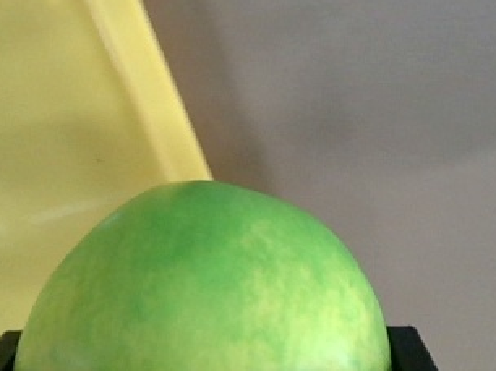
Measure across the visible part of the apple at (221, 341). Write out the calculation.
Physical size ≈ 7.6 cm
Edges: (20, 341), (386, 341)
Size in the image = 386 − 20 = 366 px
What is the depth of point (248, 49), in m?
0.247
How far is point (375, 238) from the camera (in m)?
0.292
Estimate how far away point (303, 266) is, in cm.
12.7
